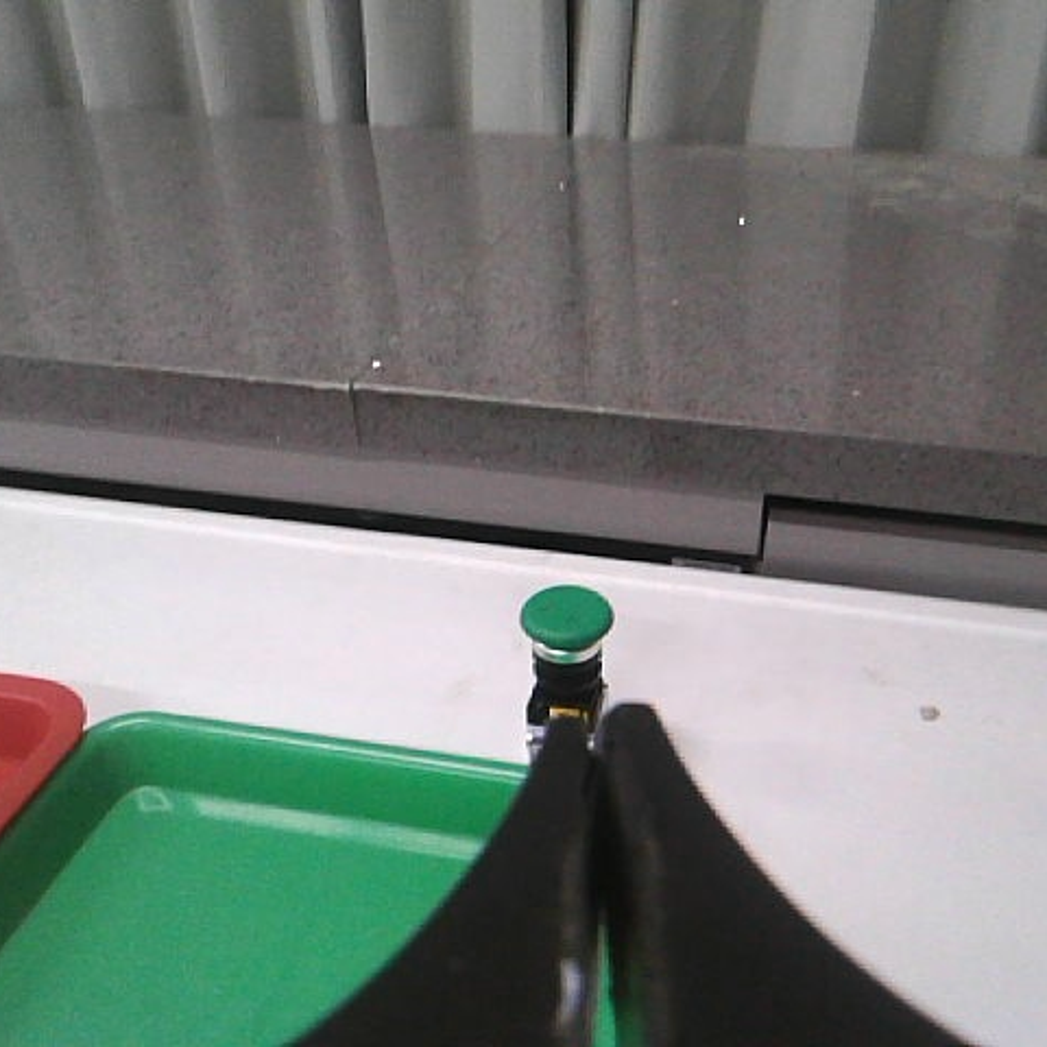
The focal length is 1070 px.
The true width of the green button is 0.036m.
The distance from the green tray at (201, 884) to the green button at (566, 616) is 0.173m.
